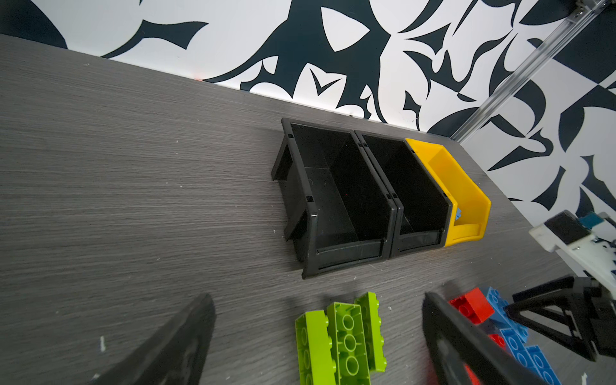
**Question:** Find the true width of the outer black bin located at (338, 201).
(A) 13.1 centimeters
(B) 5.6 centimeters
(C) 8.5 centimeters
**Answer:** A

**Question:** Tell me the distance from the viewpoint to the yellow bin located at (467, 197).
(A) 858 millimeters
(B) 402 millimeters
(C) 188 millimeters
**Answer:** B

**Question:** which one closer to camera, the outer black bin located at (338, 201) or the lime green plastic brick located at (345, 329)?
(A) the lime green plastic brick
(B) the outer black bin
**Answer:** A

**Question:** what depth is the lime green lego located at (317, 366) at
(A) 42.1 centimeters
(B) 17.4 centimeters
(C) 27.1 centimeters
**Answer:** B

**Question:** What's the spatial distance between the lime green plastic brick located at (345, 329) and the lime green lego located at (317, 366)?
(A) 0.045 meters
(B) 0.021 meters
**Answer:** A

